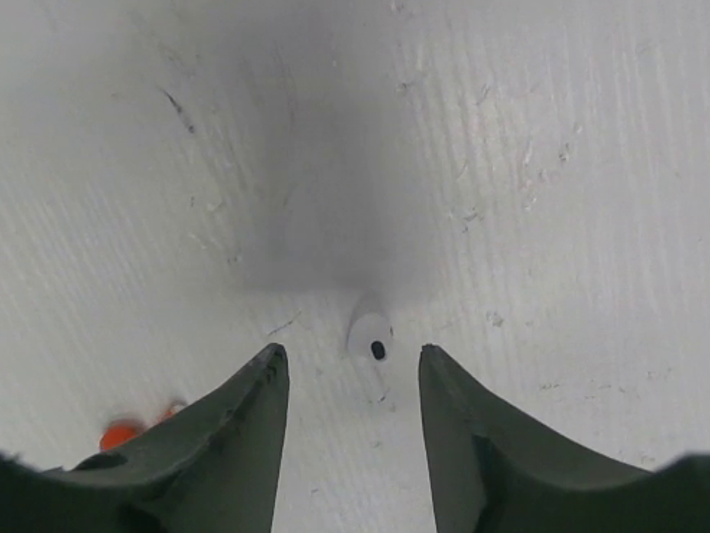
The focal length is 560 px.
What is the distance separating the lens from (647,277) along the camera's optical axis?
173mm

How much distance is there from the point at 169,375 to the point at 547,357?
12.4 cm

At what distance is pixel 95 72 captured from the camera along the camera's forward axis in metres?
0.149

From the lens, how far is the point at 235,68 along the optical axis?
0.149 metres

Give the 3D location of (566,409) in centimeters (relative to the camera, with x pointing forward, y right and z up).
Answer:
(18.9, 7.3, -4.9)

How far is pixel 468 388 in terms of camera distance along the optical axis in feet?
0.355

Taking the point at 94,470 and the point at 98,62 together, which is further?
the point at 98,62

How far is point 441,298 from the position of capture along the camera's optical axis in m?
0.173

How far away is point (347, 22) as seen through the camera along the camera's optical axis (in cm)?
14.6

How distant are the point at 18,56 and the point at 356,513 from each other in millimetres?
179

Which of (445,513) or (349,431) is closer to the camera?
(445,513)

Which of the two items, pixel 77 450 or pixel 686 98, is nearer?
pixel 686 98

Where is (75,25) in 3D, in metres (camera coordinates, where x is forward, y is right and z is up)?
(0.145, -0.071, 0.061)

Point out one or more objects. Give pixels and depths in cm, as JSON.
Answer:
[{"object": "bench", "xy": [617, 113], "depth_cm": 15.5}]

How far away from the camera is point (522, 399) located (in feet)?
0.614

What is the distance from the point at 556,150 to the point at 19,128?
0.148 metres

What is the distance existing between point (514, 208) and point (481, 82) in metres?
0.037

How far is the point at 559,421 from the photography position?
191 mm
